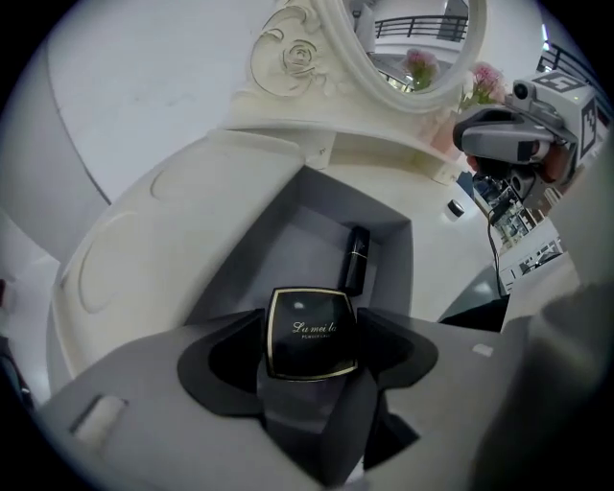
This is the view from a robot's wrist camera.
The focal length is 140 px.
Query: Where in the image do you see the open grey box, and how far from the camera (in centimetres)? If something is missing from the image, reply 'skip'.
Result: (284, 250), 13.6 centimeters
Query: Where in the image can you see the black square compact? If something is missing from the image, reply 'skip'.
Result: (310, 330)
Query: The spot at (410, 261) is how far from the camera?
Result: It's roughly 10.4 centimeters from the lens.
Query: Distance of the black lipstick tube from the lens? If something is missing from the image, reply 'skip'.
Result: Somewhere near 13.1 centimeters.
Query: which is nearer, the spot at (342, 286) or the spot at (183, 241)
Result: It's the spot at (183, 241).
